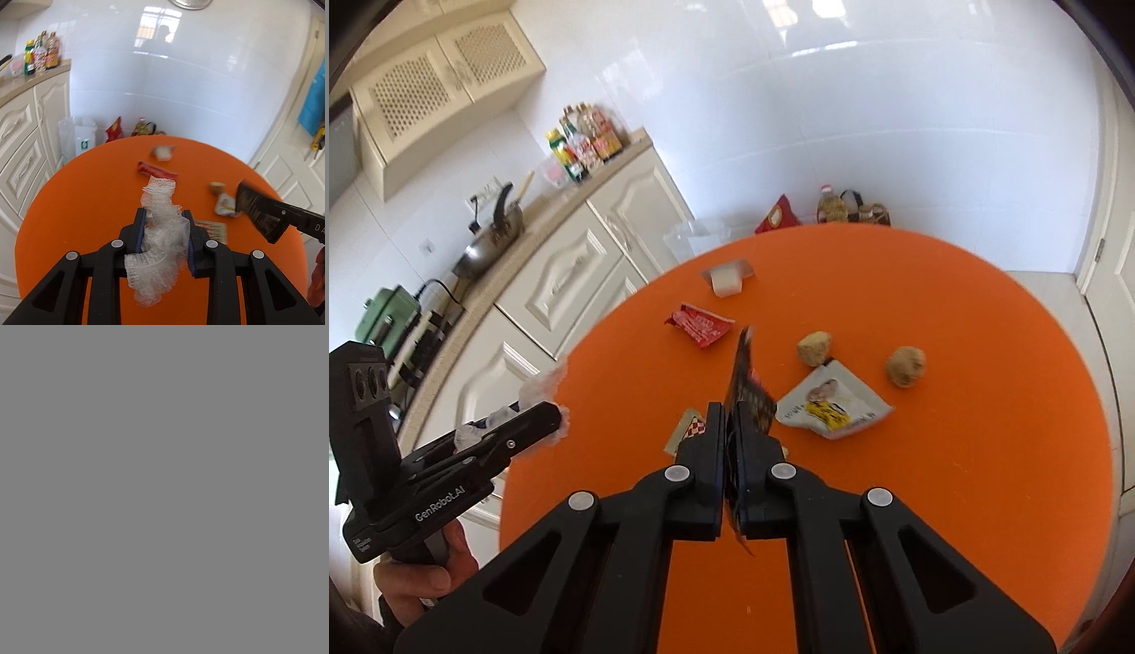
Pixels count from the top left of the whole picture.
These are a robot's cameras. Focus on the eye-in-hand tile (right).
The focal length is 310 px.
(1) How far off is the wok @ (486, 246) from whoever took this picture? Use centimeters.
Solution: 69.4 cm.
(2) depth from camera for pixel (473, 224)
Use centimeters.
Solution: 77.3 cm.
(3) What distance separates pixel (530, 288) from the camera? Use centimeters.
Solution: 67.3 cm.
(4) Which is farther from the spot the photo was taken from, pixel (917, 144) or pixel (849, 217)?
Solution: Pixel (849, 217).
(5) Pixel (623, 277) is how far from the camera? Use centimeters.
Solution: 95.2 cm.
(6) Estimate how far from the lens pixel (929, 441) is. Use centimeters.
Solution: 14.9 cm.
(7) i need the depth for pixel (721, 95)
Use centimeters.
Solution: 81.3 cm.
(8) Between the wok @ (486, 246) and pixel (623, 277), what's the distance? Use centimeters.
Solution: 46.6 cm.
